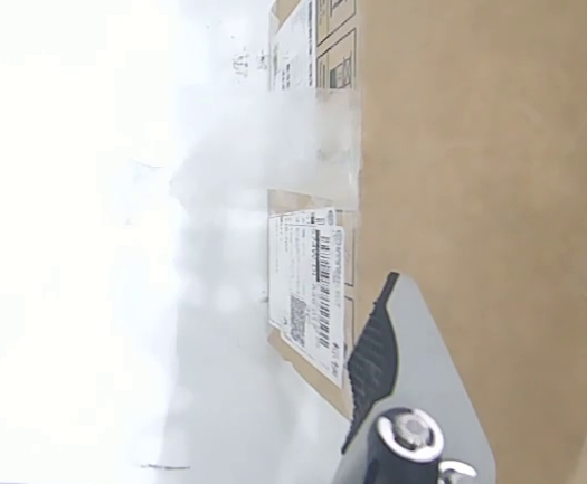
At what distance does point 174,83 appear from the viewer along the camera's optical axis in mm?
373

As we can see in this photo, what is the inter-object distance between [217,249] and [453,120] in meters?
0.22

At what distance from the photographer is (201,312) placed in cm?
38.9

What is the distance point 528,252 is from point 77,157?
282mm

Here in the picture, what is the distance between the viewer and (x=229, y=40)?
38.3 cm

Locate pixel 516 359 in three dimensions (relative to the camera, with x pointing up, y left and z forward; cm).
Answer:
(-3.6, -6.5, 18.7)

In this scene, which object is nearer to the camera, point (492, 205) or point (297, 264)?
point (492, 205)

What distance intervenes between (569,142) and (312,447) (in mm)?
311

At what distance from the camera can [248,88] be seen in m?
0.39

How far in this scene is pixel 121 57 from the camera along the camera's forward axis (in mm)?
361

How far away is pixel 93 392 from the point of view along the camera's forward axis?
0.37m

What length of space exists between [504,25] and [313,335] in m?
0.17

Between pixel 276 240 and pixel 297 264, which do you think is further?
pixel 276 240

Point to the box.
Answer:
(556,106)

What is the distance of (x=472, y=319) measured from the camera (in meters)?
0.20

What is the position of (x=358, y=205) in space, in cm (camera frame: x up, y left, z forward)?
(1.5, -2.6, 24.4)

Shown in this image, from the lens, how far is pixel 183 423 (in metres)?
0.39

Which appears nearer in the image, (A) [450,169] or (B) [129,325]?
(A) [450,169]
